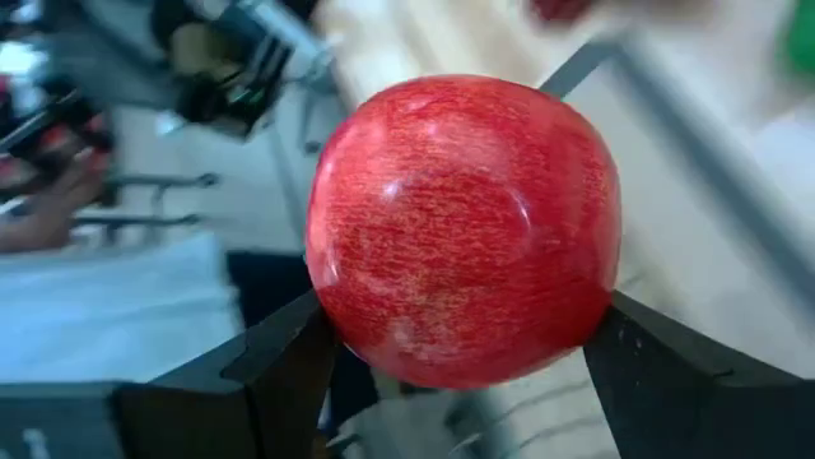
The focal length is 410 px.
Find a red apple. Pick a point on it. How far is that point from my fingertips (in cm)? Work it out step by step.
Where the fingertips would meet: at (449, 302), depth ≈ 10.9 cm
Red apple: at (462, 231), depth ≈ 7.6 cm
Forward = object depth - fingertip depth = 7.6 - 10.9 = -3.3 cm
Right of the fingertips ≈ -0.1 cm
Down from the fingertips ≈ -1.9 cm
Total distance = √(forward² + right² + down²) = √((-3.3)² + (-0.1)² + (-1.9)²) = 3.8 cm
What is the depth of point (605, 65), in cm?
33.7
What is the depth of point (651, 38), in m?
0.311
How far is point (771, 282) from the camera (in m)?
0.261
